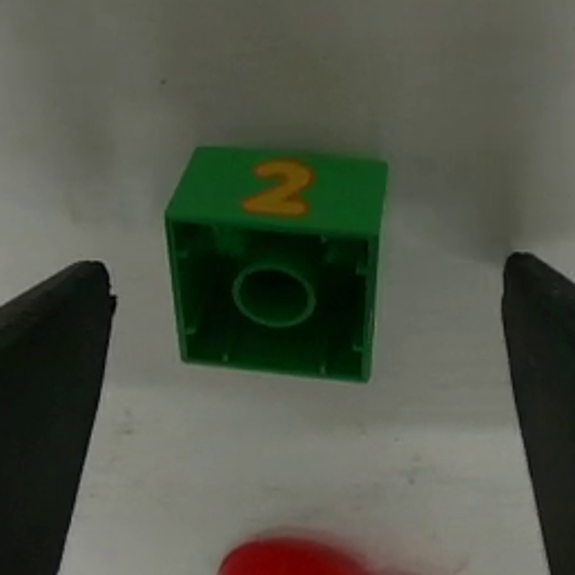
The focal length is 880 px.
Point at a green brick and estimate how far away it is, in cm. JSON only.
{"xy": [270, 246], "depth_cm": 13.6}
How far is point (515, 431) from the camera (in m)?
0.182
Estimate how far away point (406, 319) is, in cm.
16.8
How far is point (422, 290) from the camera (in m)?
0.164
